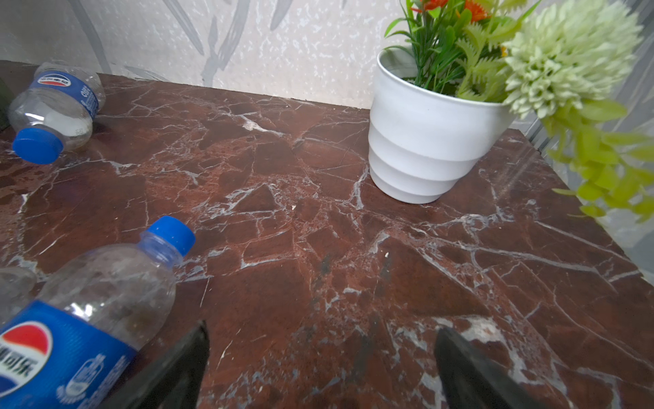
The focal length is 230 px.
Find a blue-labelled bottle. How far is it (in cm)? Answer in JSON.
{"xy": [71, 341], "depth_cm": 10.6}
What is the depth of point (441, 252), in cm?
21.8
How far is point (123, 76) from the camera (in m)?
0.45
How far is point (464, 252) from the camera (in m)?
0.22
